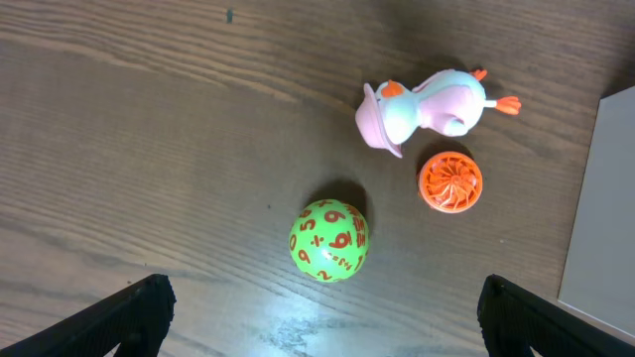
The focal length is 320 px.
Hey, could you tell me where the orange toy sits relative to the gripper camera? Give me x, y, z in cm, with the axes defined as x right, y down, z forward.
11.0, -0.1, 26.9
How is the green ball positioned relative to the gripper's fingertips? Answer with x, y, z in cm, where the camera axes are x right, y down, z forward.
0.8, 1.0, 14.0
